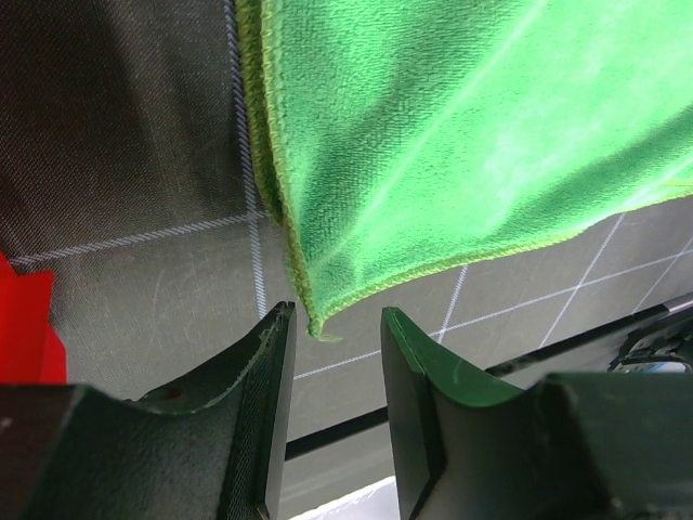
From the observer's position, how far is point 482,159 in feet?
0.49

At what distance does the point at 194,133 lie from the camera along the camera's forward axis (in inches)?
4.70

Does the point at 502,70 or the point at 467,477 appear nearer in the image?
the point at 467,477

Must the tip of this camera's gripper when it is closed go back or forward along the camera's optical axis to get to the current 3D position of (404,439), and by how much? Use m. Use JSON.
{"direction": "back", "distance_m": 0.054}

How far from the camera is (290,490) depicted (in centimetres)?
30.8

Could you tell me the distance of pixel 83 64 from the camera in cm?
9.9

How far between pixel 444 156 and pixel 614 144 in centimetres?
8.4

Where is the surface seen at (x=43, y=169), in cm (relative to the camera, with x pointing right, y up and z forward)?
(-7.9, 2.4, 11.0)

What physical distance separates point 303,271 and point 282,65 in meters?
0.06

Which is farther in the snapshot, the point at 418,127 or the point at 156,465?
the point at 418,127

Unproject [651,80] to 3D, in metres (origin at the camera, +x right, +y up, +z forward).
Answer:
(0.113, 0.067, 0.156)

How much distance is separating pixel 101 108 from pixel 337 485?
1.058ft

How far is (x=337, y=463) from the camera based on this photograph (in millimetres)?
308

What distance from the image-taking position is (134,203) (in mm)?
126

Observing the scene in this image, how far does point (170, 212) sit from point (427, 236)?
0.09 metres

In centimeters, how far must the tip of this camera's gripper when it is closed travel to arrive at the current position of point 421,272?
4.1

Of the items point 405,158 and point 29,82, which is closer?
point 29,82

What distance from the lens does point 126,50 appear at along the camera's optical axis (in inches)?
3.94

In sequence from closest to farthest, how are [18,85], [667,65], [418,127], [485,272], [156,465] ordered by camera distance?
[156,465] < [18,85] < [418,127] < [667,65] < [485,272]

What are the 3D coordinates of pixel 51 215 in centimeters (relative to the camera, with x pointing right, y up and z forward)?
(-8.3, 1.3, 11.8)

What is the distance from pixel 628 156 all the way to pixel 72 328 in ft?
0.75

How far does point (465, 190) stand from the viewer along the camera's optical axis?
0.506 ft

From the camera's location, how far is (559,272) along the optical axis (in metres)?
0.26

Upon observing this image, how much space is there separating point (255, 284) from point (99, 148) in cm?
7.3

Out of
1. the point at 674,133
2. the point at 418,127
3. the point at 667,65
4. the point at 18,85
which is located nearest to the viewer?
the point at 18,85

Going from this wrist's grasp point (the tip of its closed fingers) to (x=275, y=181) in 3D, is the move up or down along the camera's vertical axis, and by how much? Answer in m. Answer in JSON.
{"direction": "up", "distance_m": 0.042}

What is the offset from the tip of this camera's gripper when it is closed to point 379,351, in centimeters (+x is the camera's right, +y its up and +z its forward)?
(2.1, -3.1, 8.6)
